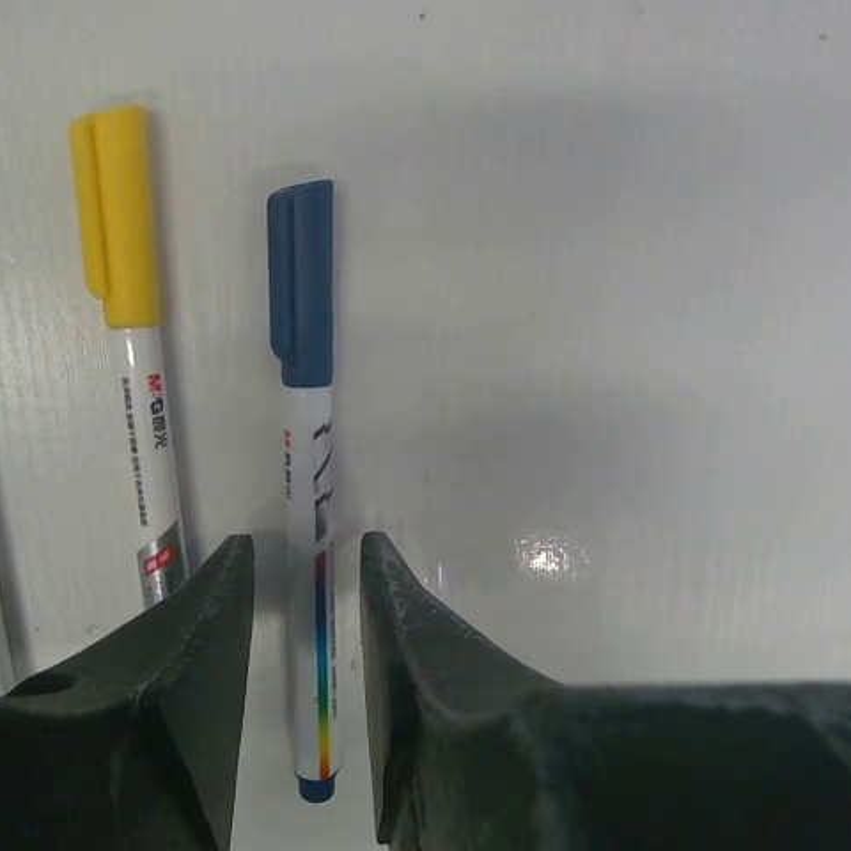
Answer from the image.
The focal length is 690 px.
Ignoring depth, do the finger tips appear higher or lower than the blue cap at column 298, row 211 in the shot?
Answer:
lower
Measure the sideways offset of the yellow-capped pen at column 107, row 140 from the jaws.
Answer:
left by 3.5 cm
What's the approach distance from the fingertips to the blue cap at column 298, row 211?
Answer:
roughly 4.0 cm
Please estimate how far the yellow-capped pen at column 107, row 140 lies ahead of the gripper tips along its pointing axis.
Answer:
roughly 4.2 cm
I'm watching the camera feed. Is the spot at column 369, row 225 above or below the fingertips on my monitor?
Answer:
above
